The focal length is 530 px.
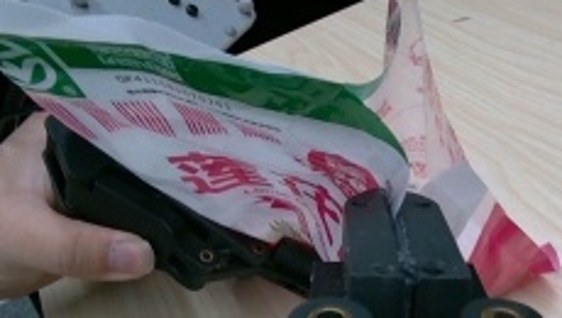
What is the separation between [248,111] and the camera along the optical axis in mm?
114

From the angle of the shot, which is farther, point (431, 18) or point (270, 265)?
point (431, 18)

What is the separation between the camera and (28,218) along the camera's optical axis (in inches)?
8.76

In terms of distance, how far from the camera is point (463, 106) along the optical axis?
0.360 meters

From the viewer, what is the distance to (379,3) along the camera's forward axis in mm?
525

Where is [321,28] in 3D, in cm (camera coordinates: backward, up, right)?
(-51.1, 12.3, 3.9)

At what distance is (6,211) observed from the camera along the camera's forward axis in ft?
0.744

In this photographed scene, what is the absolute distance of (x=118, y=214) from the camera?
20.9 centimetres

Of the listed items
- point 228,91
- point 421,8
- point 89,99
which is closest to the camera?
point 228,91

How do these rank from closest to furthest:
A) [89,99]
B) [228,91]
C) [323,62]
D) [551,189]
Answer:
[228,91] → [89,99] → [551,189] → [323,62]

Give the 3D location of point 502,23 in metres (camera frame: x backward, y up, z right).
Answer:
(-0.439, 0.115, 0.187)

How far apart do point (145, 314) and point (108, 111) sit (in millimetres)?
178

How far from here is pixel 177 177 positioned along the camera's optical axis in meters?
0.151

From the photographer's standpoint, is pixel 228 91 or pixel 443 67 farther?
pixel 443 67

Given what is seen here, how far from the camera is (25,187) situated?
23.3 cm

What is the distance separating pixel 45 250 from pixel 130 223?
0.122ft

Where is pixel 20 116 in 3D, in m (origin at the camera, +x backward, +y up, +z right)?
(-0.249, 0.018, -0.113)

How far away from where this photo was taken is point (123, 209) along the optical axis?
0.207 m

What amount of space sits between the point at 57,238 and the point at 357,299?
16.9 centimetres

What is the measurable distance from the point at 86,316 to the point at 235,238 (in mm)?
142

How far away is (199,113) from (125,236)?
3.69 inches

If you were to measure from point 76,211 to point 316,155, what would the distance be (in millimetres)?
135

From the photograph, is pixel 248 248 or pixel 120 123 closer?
pixel 120 123
